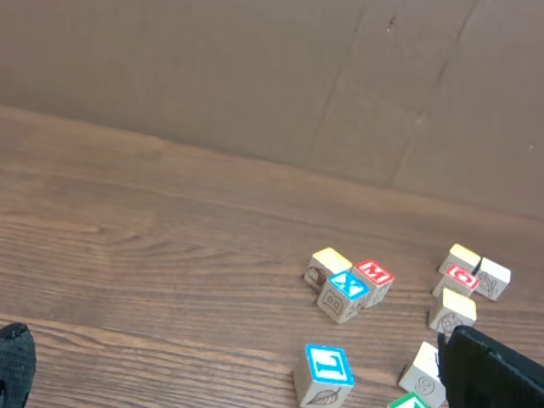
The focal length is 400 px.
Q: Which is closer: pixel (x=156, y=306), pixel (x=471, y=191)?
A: pixel (x=156, y=306)
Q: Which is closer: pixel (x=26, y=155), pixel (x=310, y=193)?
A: pixel (x=26, y=155)
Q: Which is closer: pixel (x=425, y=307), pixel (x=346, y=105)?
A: pixel (x=425, y=307)
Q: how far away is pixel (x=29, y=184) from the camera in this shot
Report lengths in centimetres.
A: 39.6
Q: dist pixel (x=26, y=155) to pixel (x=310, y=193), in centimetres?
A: 37.1
